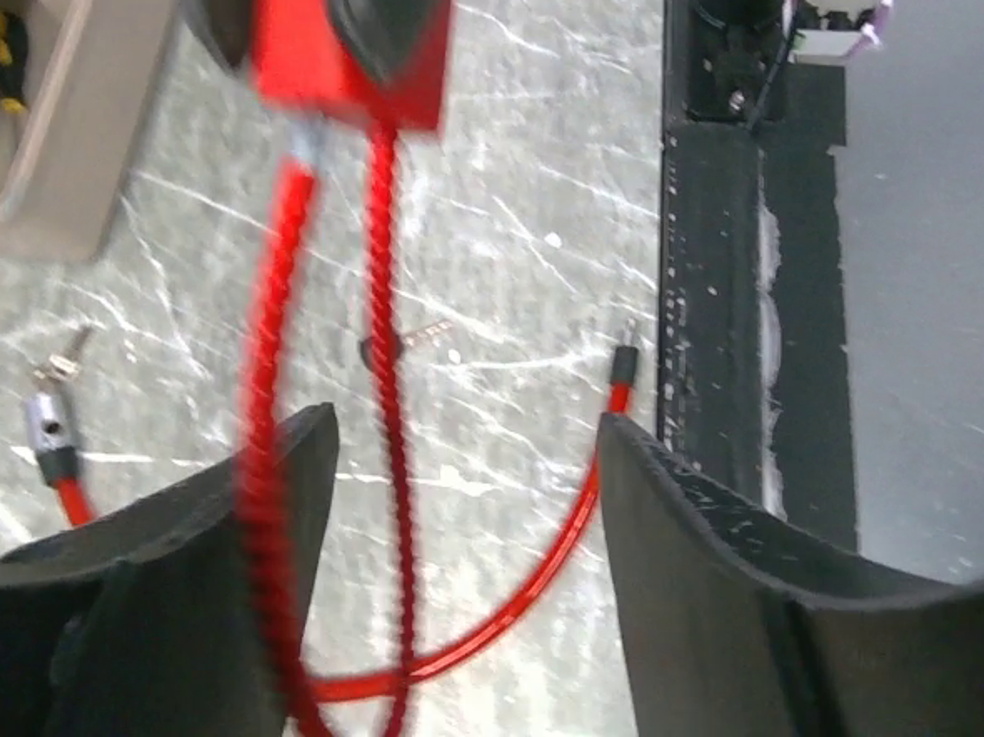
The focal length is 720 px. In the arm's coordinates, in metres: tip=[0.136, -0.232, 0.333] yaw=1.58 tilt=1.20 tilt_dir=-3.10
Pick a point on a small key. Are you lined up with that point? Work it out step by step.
Small key: at (422, 335)
Spot straight below the gripper: (529, 527)
Gap right in the image ≈ -0.071 m
Gap up in the image ≈ 0.127 m
Image right, in the arm's axes = (cos(yaw), sin(yaw)) = (cos(1.58), sin(1.58)) = (-0.009, 1.000)
Image up, in the arm's axes = (-sin(yaw), cos(yaw)) = (-1.000, -0.009)
Move = gap right * image right + gap up * image up = -0.071 * (-0.009, 1.000) + 0.127 * (-1.000, -0.009) = (-0.126, -0.072) m
Goal = tip + move = (0.136, -0.232) + (-0.126, -0.072) = (0.010, -0.304) m
Length of the move = sqrt((-0.126)^2 + (-0.072)^2) = 0.145 m
Lined up (within 0.02 m)? 0.145 >= 0.02, so no
